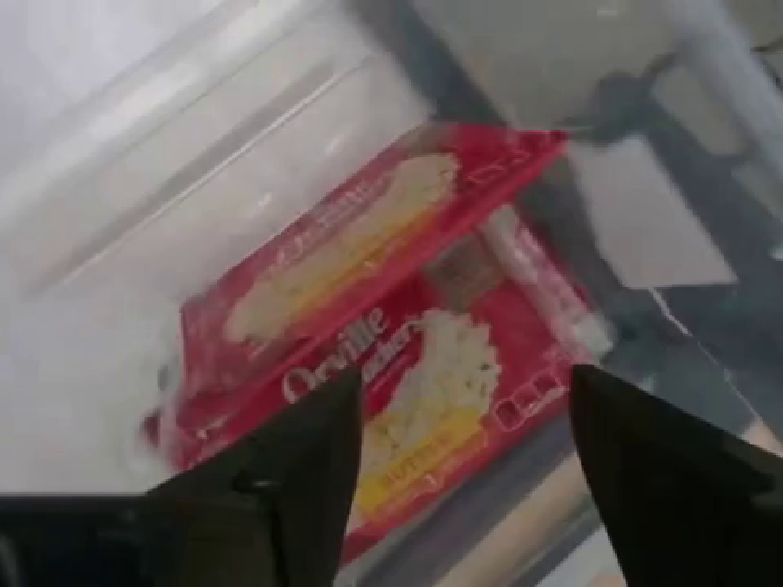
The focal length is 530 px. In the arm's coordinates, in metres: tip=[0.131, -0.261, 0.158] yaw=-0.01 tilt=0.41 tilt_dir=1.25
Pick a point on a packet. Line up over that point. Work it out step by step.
Packet: at (380, 349)
Spot straight below the gripper: (403, 349)
Error right in the picture ≈ -0.009 m
Error up in the picture ≈ 0.000 m
Picture right, in the arm's axes = (cos(yaw), sin(yaw)) = (cos(-0.01), sin(-0.01)) = (1.000, -0.010)
Picture up, in the arm's axes = (-sin(yaw), cos(yaw)) = (0.010, 1.000)
Move = error right × picture right + error up × picture up = -0.009 × (1.000, -0.010) + 0.000 × (0.010, 1.000) = (-0.009, 0.000) m
New position = tip + move = (0.131, -0.261) + (-0.009, 0.000) = (0.122, -0.261) m
Distance to move = √((-0.009)² + 0.000²) = 0.009 m
Lined up to begin with (within 0.02 m)? 0.009 < 0.02, so yes
